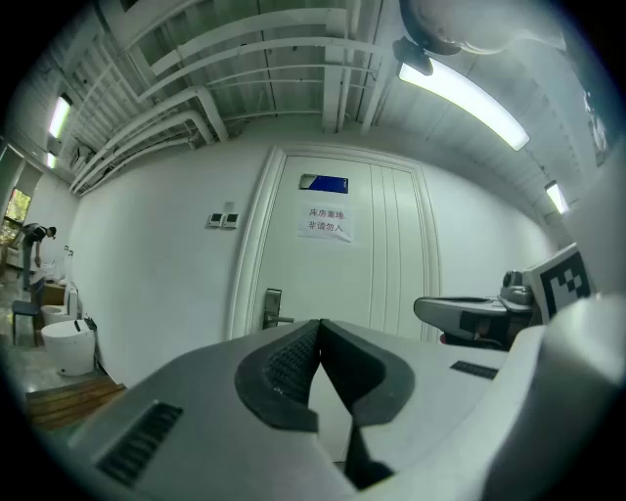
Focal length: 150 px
Query: Is the blue sign at (324, 182) or the surface at (320, 345) the nearer one?
Result: The surface at (320, 345).
Query: how far the paper notice at (326, 224) from the blue sign at (324, 182)
Result: 282 mm.
Query: distance from the lock plate at (274, 307) to the surface at (305, 116)?
Result: 1509 mm.
Query: Let me know the depth of the paper notice at (326, 224).
Result: 771 mm.
